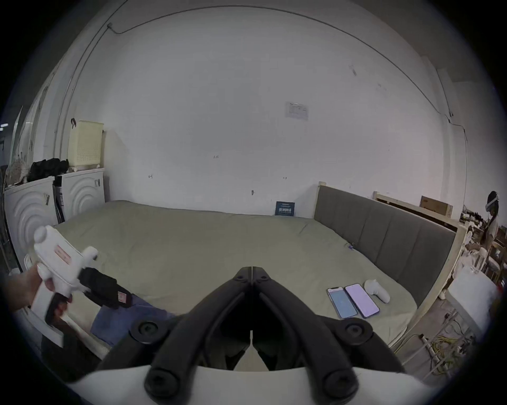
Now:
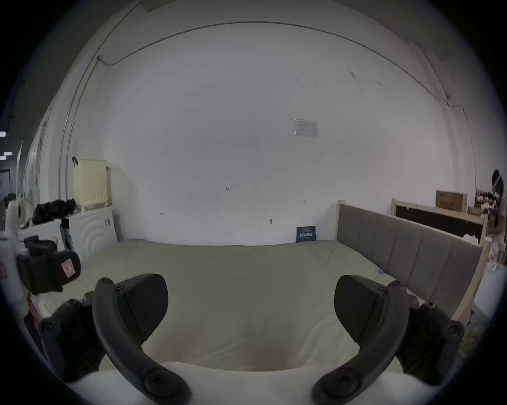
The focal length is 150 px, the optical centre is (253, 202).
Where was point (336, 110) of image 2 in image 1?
[330, 100]
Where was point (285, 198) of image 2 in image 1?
[268, 173]
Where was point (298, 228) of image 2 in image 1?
[277, 203]
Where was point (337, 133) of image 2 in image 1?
[327, 121]
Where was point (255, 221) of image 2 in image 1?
[238, 191]
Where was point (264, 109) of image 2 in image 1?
[260, 88]
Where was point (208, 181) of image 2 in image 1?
[198, 148]
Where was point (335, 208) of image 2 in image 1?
[315, 189]
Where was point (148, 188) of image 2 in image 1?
[140, 152]
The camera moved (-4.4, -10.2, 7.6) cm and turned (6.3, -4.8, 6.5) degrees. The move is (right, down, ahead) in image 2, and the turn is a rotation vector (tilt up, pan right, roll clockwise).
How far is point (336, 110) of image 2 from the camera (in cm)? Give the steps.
In image 1: (330, 100)
Lens distortion: too large to triangulate
Depth by eye ≈ 112.4 cm
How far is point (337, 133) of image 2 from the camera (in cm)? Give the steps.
In image 1: (327, 121)
Lens distortion: too large to triangulate
Depth by eye ≈ 115.2 cm
